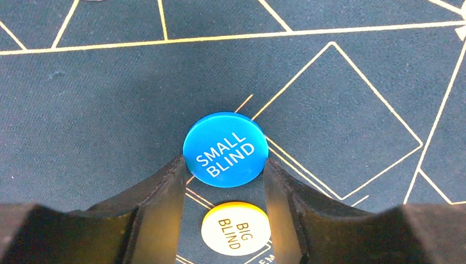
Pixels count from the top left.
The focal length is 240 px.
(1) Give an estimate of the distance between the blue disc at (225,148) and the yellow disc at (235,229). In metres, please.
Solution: 0.070 metres.
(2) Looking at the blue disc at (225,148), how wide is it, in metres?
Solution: 0.049 metres.
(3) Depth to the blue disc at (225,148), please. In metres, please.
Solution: 0.136 metres.
